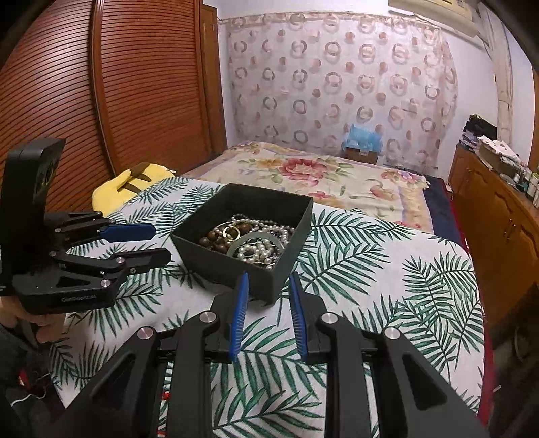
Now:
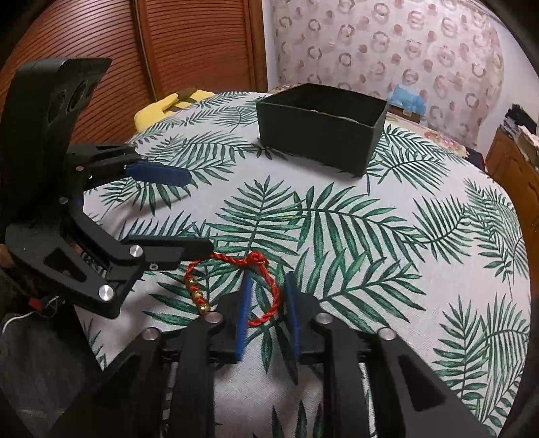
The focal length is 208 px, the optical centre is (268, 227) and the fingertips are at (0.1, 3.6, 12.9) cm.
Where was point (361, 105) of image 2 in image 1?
[285, 204]
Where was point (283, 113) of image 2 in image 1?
[191, 248]
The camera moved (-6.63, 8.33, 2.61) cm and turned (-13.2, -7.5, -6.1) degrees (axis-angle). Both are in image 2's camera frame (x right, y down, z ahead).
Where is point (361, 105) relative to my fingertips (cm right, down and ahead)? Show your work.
In image 1: (285, 204)
Lens distortion: too large to triangulate
Depth ≈ 23.3 cm
Right of the camera ≈ 13.0 cm
Down from the camera ≈ -17.1 cm
Offset = (right, down, depth) - fingertips = (13.0, -17.1, 23.3) - (0.1, 3.6, 12.9) = (12.9, -20.7, 10.4) cm
Is that point where the fingertips would close? no
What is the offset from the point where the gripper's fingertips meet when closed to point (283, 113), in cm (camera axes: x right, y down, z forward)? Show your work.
In image 1: (191, 248)
Lens distortion: too large to triangulate
Depth ≈ 18.9 cm
Right of the camera ≈ 1.5 cm
Down from the camera ≈ -11.7 cm
Offset = (right, down, depth) - fingertips = (1.5, -11.7, 18.9) - (0.1, 3.6, 12.9) = (1.4, -15.3, 6.0) cm
Is that point where the fingertips would close? no
